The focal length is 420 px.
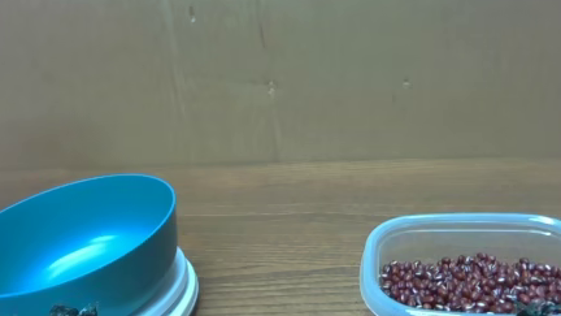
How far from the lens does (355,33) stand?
0.56 m

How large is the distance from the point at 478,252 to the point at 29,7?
69.6cm

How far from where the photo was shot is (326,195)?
535 millimetres

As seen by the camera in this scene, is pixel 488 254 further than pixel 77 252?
No

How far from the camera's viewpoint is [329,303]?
35.7 cm

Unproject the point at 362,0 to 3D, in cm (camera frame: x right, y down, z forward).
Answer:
(10.7, -20.1, 54.3)

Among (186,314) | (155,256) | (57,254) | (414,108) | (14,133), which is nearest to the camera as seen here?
(155,256)

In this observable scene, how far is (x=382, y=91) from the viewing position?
22.85 inches

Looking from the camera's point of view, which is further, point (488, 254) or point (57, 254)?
point (57, 254)

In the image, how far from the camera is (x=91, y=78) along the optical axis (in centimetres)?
68.0

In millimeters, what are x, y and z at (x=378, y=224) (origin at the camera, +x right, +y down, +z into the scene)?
(110, 74, 461)

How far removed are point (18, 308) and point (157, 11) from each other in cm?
46.0

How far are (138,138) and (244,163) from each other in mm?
182

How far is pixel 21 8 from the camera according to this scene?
661 mm

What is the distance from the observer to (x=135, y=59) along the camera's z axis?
0.65 m

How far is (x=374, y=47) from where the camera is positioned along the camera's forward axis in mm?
561

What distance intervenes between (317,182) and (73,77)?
0.42m

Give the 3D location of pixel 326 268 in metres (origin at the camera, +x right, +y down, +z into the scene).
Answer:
(0.045, 0.107, 0.401)

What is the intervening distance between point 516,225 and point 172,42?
1.677ft

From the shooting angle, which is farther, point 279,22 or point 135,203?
point 279,22

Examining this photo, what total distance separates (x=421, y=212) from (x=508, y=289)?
194 millimetres

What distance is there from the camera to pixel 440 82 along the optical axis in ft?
1.82

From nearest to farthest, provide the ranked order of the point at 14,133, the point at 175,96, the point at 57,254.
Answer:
the point at 57,254 < the point at 175,96 < the point at 14,133
